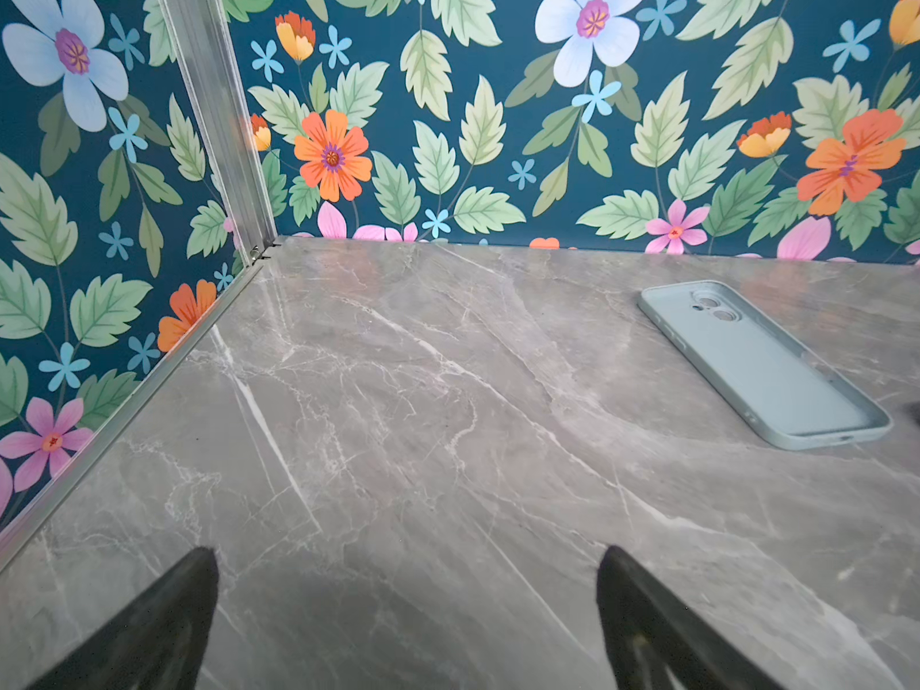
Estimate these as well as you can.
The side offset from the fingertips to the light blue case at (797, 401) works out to 26.1 centimetres to the right.
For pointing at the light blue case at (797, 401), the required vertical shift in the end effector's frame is down.
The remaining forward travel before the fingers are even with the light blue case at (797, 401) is 14.8 centimetres.
